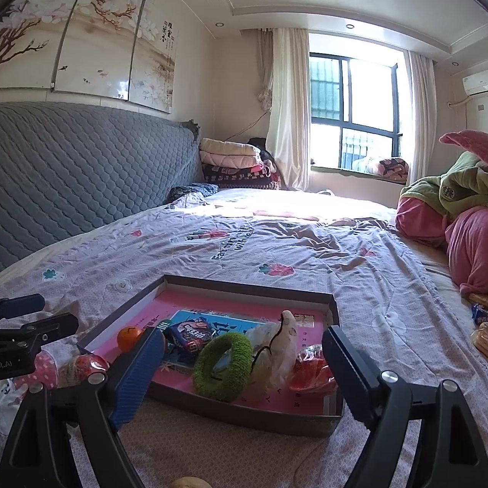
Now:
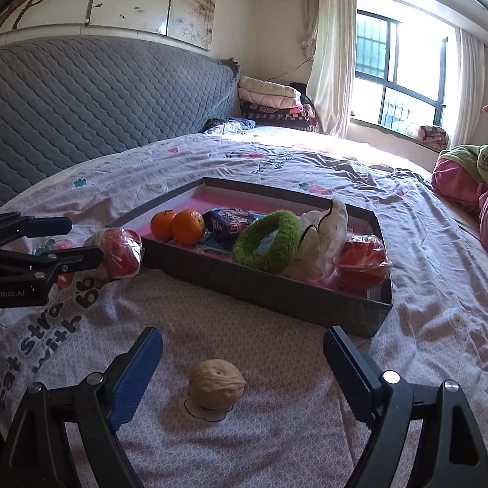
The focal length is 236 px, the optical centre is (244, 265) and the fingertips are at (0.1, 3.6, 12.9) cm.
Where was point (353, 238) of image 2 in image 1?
[303, 354]
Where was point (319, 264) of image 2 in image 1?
[274, 380]
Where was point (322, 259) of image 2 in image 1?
[276, 375]
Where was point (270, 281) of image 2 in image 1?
[228, 407]
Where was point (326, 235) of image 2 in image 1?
[277, 357]
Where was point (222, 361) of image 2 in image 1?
[193, 478]
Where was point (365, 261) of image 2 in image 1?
[314, 381]
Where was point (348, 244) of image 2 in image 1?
[298, 363]
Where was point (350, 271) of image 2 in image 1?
[301, 392]
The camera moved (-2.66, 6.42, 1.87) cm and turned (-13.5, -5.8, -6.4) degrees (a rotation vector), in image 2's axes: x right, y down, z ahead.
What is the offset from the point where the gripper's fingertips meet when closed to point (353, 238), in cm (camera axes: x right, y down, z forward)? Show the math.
In image 1: (303, 354)
Lens distortion: too large to triangulate
Depth ≈ 18.5 cm
Right of the camera ≈ 9.2 cm
Down from the camera ≈ -2.3 cm
From the fingertips = (right, down, depth) - fingertips = (9.2, -2.3, 18.5) - (0.1, 3.6, 12.9) = (9.1, -5.9, 5.6) cm
Would the fingertips close on that exact spot? no
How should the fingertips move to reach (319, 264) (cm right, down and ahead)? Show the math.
In image 1: (274, 380)
Lens distortion: too large to triangulate
Depth ≈ 19.2 cm
Right of the camera ≈ 6.3 cm
Down from the camera ≈ -0.1 cm
From the fingertips = (right, down, depth) - fingertips = (6.3, -0.1, 19.2) - (0.1, 3.6, 12.9) = (6.2, -3.7, 6.3) cm
Would the fingertips close on that exact spot? no
